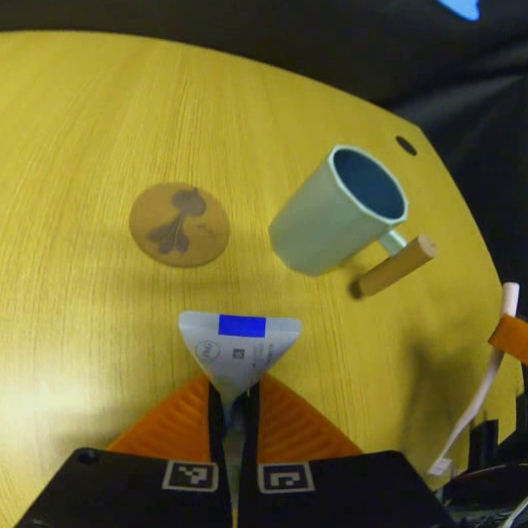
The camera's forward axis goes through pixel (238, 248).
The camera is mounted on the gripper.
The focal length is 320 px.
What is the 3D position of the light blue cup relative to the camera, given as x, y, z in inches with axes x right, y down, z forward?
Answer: (2.6, -1.2, 7.8)
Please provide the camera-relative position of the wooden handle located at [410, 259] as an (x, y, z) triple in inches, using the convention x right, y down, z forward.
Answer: (4.7, 0.2, 7.9)
